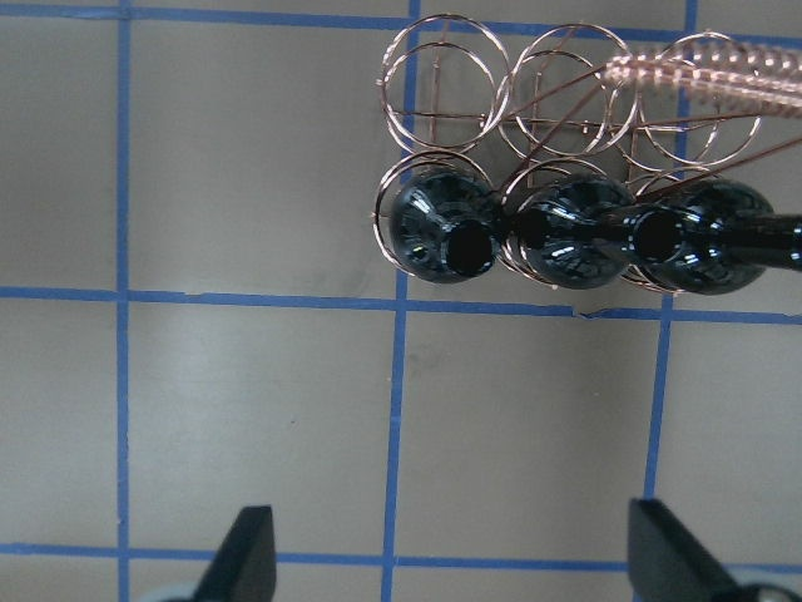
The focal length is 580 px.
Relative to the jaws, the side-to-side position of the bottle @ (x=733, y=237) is 0.175 m to the right.
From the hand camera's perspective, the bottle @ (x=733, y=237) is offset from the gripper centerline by 0.074 m up.
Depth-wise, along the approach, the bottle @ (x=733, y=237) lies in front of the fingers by 0.180 m.
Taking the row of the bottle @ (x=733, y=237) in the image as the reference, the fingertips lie below it.
